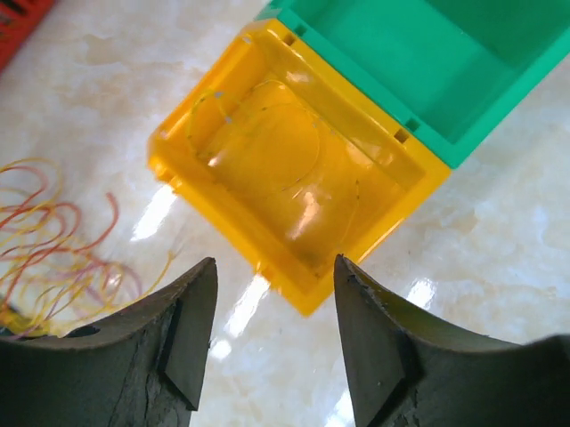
Give me the range from the camera to the point at <328, 223>.
[A] 90.1 cm
[B] 161.9 cm
[C] 27.9 cm
[D] 50.2 cm
Answer: [C]
How far does the camera sit from the point at <508, 125>?
[A] 26.6 cm
[B] 57.0 cm
Answer: [A]
For this photo, is the point at <171, 86> or the point at <186, 310> closer to the camera?
[A] the point at <171, 86>
[B] the point at <186, 310>
Answer: [B]
Which of the two, the point at <443, 325> or the point at <31, 335>, is further from the camera?
[A] the point at <443, 325>
[B] the point at <31, 335>
Answer: [B]
Find the distance between the point at <92, 90> and the camera.
[A] 31.6 cm
[B] 67.2 cm
Answer: [A]
